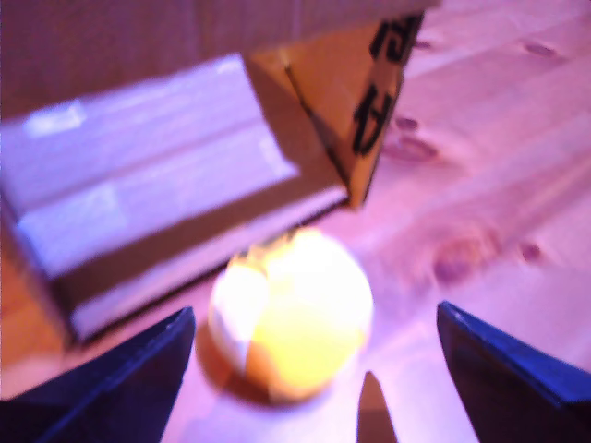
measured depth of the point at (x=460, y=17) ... 376 mm
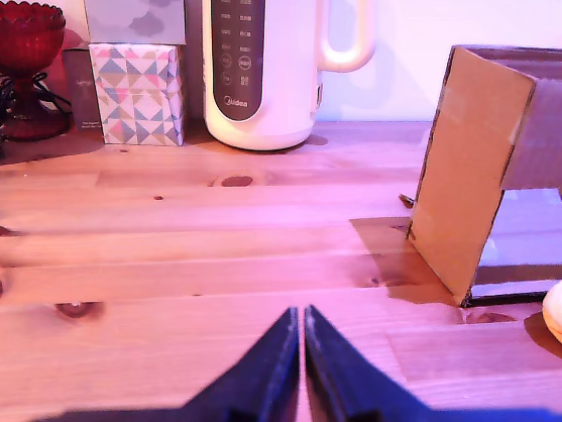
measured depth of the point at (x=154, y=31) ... 545 mm
